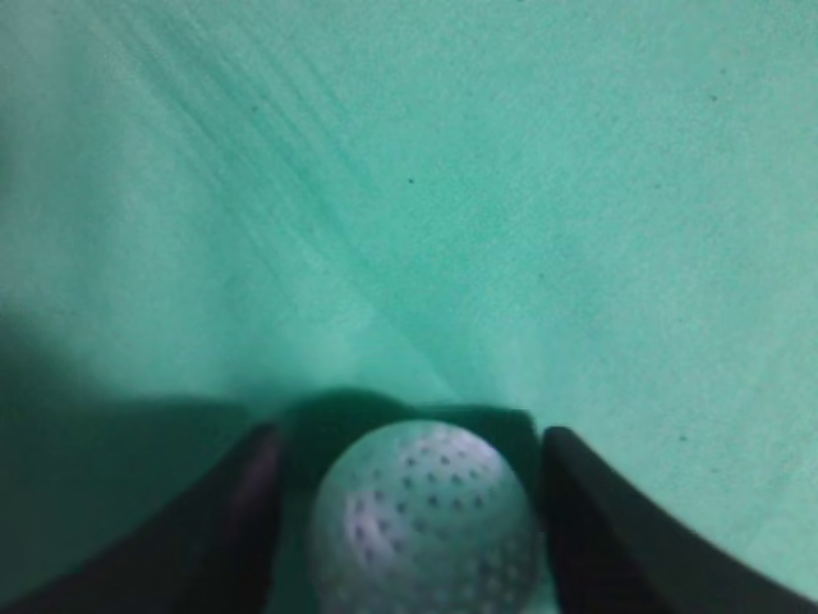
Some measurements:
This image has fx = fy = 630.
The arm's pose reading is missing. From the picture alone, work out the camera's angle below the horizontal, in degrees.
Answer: 86
